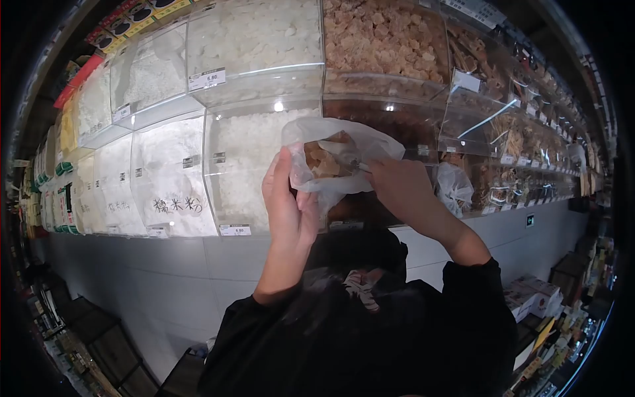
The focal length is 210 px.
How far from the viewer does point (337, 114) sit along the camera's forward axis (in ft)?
1.791

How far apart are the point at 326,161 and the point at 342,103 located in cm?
25.8

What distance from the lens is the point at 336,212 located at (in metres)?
0.583

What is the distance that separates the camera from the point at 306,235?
10.39 inches

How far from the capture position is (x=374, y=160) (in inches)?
12.50

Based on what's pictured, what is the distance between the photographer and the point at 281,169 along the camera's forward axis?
236mm

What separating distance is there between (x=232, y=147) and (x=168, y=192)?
0.943 feet

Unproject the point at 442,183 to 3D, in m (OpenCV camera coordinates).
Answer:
(0.405, -0.064, 0.555)

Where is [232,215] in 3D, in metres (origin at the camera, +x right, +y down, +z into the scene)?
(-0.266, 0.040, 0.622)

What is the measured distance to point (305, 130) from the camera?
0.246 meters

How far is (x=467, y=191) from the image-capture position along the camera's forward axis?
62.7cm

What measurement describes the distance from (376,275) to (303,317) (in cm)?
18.0

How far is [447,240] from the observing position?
278 millimetres

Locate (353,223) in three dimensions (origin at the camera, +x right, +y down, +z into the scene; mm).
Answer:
(114, 58, 596)

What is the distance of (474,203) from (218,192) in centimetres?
102.8

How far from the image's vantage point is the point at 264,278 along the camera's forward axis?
0.305 metres
